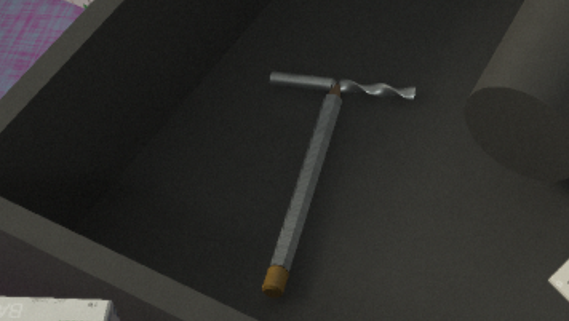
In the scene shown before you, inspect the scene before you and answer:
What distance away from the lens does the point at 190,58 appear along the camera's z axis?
0.59 meters

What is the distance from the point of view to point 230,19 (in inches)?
23.98

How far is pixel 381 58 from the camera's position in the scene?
1.966ft

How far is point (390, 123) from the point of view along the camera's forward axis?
57.5cm

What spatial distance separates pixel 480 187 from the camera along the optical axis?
547mm
